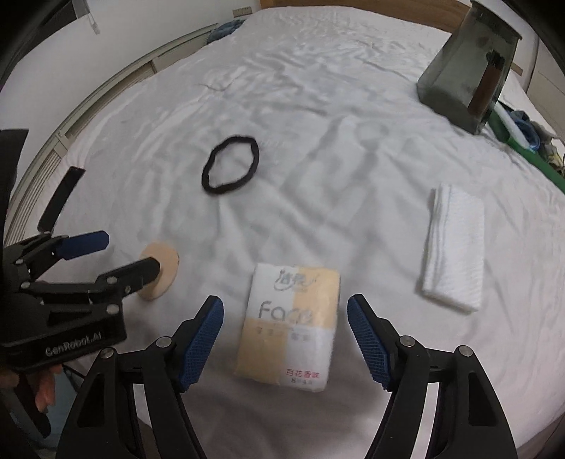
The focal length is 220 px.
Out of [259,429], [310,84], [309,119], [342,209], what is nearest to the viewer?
[259,429]

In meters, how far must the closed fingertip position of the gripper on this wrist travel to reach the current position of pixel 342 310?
0.037

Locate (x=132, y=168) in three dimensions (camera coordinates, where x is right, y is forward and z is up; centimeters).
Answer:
(-20.5, 23.7, 10.4)

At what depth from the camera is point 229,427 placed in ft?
0.354

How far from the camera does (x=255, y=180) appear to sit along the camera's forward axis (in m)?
0.188

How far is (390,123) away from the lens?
7.80 inches

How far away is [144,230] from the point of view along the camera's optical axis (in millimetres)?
188

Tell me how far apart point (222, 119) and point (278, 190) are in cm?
15.5

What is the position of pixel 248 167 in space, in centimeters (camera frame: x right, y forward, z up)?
(-3.2, 19.6, 7.2)

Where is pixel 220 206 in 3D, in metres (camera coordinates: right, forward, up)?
(-0.053, 0.183, 0.032)

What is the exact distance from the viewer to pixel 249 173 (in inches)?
7.41

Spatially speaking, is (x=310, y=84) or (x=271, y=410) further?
(x=310, y=84)

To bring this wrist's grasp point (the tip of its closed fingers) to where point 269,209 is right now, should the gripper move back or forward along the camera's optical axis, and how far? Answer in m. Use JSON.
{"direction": "forward", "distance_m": 0.044}

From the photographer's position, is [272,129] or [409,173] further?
[272,129]

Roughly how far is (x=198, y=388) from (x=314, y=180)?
185mm

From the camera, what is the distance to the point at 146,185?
21.6 cm

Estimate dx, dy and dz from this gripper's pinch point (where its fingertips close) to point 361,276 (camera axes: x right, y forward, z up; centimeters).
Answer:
(5.1, 0.8, 1.5)

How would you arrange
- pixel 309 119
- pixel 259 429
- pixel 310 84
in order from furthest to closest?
pixel 310 84, pixel 309 119, pixel 259 429

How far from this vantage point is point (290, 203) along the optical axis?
0.564ft

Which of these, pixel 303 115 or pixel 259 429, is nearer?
pixel 259 429

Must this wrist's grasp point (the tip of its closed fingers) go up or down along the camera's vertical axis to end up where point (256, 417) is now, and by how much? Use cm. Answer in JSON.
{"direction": "down", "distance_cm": 7.6}

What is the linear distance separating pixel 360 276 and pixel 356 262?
0.033ft

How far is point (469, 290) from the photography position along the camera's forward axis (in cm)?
10.8

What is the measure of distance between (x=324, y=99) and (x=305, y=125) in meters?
0.071

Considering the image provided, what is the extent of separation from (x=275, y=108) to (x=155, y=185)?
0.570 ft

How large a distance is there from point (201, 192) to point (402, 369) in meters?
0.201

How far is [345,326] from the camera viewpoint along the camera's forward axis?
128mm
